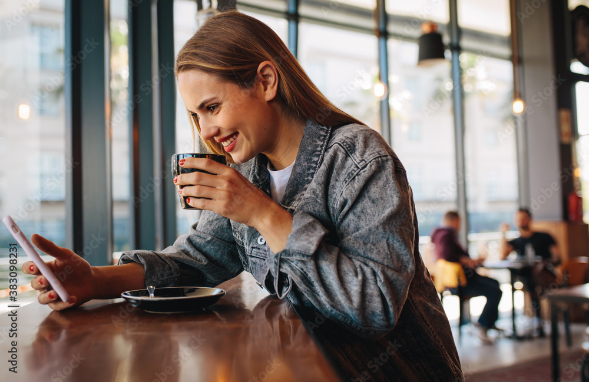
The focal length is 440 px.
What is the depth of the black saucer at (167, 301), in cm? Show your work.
Endpoints: (123, 297), (225, 294)
Actual size ≈ 18.9 cm
Size in pixels = √((225 - 123)² + (297 - 294)²) = 102 px
Depth = focal length · actual size / size in pixels = 440 · 18.9 / 102 = 81.5 cm
